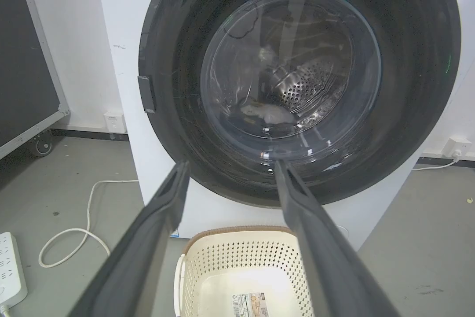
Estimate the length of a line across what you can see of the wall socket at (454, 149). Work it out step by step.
Physical span ≈ 10.6 cm
Edge pixels: (450, 157), (462, 138)
Apparent span = √((462 - 450)² + (157 - 138)²) = 22 px
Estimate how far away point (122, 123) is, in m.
1.040
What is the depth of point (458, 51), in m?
0.279
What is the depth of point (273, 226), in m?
0.541
